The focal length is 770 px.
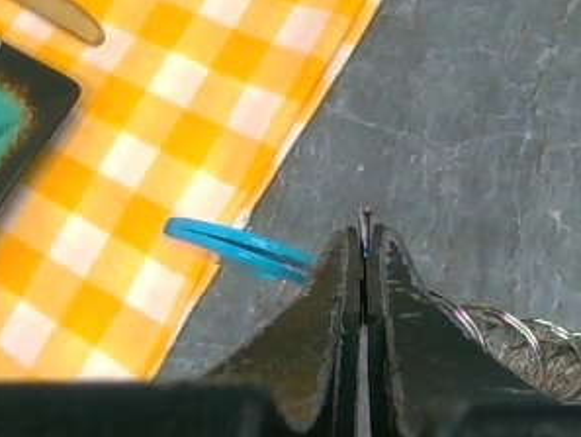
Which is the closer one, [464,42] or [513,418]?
[513,418]

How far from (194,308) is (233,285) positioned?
22mm

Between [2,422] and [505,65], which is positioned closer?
[2,422]

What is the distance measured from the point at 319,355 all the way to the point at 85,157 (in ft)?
1.155

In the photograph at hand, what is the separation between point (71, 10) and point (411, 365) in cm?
41.2

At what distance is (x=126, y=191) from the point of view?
0.405m

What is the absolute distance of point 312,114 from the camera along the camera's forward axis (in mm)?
388

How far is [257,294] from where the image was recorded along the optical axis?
0.378m

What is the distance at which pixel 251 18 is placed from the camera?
1.348ft

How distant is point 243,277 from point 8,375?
0.125m

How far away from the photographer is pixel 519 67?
367 millimetres

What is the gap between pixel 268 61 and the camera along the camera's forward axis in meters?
0.399

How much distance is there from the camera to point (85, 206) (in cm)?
41.0

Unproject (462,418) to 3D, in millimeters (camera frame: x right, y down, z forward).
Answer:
(8, 9, 34)

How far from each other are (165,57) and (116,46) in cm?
3.2

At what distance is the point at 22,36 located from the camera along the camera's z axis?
1.484 feet

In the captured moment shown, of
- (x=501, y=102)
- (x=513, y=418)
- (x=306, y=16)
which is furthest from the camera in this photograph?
(x=306, y=16)

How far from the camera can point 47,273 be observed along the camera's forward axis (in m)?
0.406

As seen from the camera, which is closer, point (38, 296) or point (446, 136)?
point (446, 136)

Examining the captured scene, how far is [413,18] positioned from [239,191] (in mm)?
126

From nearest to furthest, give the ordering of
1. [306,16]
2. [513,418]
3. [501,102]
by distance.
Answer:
[513,418]
[501,102]
[306,16]

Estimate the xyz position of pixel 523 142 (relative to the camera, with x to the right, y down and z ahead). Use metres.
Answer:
(0.112, -0.036, 0.357)

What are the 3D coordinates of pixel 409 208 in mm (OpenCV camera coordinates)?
(57, -5, 366)
